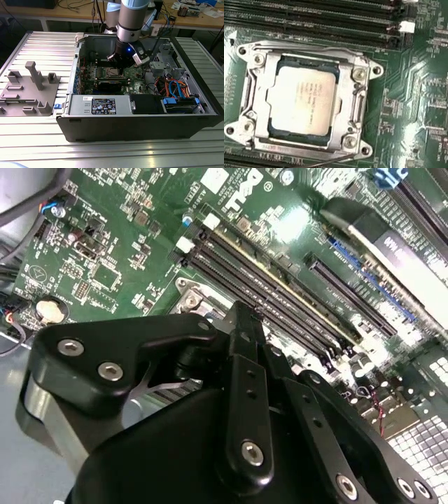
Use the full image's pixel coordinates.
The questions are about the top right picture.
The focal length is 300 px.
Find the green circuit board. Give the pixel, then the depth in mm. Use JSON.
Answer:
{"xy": [426, 120], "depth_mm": 217}

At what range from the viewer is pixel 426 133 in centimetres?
21.6

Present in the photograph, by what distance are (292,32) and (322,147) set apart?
80mm

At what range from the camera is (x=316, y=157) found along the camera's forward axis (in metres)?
0.207

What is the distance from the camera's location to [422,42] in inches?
8.57

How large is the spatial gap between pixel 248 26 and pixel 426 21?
0.409 feet

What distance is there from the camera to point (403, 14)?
20.1 cm

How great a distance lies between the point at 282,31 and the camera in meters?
0.206

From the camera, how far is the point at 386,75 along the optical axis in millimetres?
215

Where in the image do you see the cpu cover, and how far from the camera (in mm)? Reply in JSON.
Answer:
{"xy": [353, 101], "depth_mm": 205}

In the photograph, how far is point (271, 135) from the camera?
203mm

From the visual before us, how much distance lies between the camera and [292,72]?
200 mm

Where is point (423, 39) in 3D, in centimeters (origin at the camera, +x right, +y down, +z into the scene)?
(6.1, -3.1, 21.8)

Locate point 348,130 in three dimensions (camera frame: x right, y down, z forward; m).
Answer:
(0.008, 0.031, 0.206)

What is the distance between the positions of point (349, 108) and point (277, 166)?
0.207 ft

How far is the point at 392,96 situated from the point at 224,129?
0.389 ft
